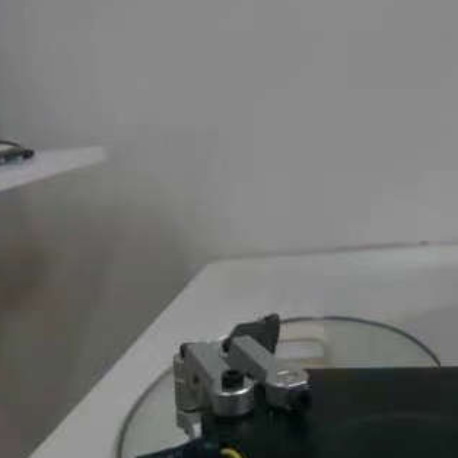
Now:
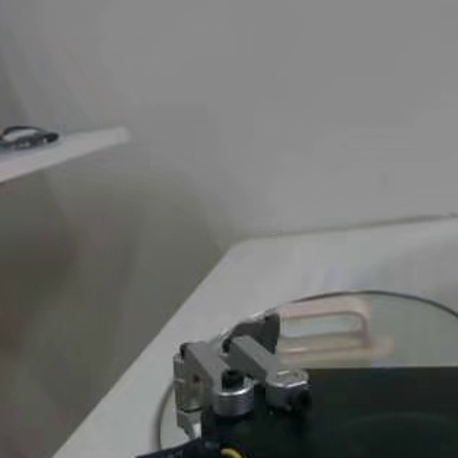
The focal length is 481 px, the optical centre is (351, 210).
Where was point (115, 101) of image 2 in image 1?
[94, 119]
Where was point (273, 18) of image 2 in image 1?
[254, 47]
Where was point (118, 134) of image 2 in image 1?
[96, 153]
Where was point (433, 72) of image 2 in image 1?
[407, 105]
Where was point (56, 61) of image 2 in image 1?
[36, 77]
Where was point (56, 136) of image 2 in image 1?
[32, 153]
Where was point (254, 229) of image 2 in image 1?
[227, 250]
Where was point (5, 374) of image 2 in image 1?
out of view
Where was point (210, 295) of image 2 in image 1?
[180, 316]
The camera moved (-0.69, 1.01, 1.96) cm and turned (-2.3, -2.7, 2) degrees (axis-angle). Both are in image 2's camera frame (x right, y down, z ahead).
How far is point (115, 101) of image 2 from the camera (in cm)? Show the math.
Same point in image 1: (94, 119)
Lens distortion: small
Corrected for the turn = (94, 119) rotated by (2.3, 2.7, -2) degrees = (117, 110)
Disparity in y = 110 − 101 = 9 px, too small to triangulate
Estimated depth ≈ 74.4 cm
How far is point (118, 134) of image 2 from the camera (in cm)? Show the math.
Same point in image 1: (96, 153)
Lens distortion: small
Corrected for the turn = (96, 153) rotated by (2.3, 2.7, -2) degrees = (121, 143)
Disparity in y = 143 − 134 = 9 px, too small to triangulate
Estimated depth ≈ 63.0 cm
